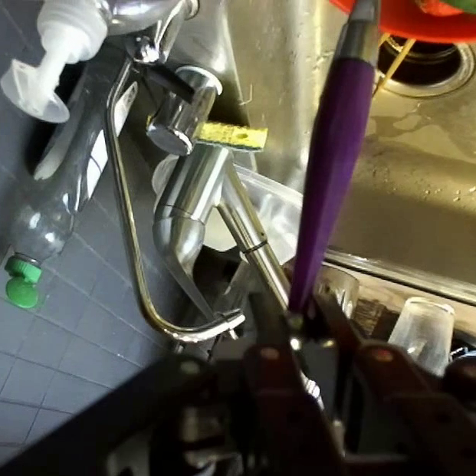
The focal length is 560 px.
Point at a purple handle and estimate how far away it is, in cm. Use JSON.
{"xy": [345, 102], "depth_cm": 13.6}
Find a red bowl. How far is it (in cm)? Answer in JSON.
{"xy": [464, 27], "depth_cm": 27.3}
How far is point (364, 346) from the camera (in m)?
0.136
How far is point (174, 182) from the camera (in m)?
0.589
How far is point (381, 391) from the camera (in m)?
0.117
